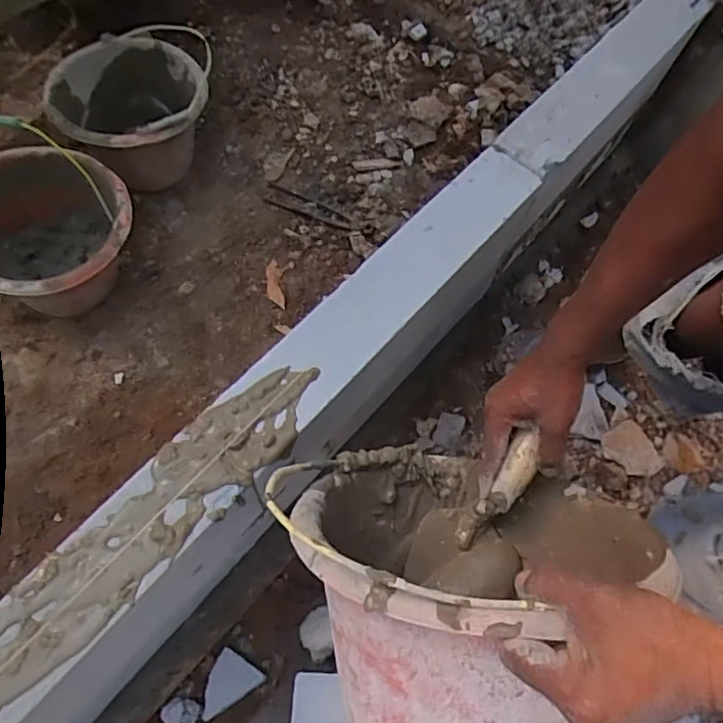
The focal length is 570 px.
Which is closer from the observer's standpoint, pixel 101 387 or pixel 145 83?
pixel 101 387

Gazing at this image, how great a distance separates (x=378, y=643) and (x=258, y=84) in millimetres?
1469

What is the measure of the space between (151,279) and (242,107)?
51.7 cm

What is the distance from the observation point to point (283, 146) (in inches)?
55.29

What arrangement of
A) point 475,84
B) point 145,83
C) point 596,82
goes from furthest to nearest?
point 475,84
point 145,83
point 596,82

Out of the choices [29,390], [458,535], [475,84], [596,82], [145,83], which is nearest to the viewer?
[458,535]

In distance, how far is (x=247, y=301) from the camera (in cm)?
122.2

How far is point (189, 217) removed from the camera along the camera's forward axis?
4.372ft

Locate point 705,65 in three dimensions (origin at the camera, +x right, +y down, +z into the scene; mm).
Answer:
(705, -606, 1173)

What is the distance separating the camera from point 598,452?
106.6cm

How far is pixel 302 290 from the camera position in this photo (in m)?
1.270

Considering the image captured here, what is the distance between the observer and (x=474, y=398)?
3.850ft

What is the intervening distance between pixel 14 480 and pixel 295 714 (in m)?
0.646

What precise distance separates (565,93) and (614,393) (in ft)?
1.831

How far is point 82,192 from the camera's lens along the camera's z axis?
3.779 ft

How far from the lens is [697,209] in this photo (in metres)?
0.397

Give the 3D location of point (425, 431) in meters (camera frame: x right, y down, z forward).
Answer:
(0.128, 0.140, 1.145)

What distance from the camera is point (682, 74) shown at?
1205 millimetres

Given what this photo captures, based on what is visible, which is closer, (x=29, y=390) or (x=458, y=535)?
(x=458, y=535)

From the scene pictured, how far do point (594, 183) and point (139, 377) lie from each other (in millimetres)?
1153

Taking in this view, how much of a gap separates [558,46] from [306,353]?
1.343 metres

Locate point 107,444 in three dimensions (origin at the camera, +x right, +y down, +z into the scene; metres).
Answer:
(-0.466, 0.153, 1.049)

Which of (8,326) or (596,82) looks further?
(8,326)
